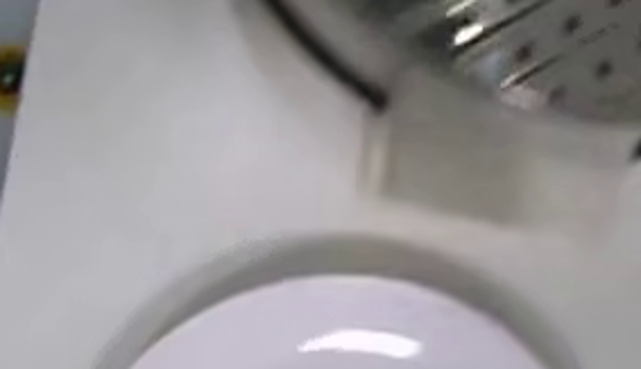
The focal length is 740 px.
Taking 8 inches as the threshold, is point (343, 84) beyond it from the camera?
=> Yes
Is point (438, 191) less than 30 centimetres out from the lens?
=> No
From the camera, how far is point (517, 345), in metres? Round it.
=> 0.40 metres
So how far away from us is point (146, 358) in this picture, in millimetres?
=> 385 millimetres
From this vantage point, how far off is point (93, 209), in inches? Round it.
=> 16 inches
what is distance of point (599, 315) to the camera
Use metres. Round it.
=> 0.41 metres
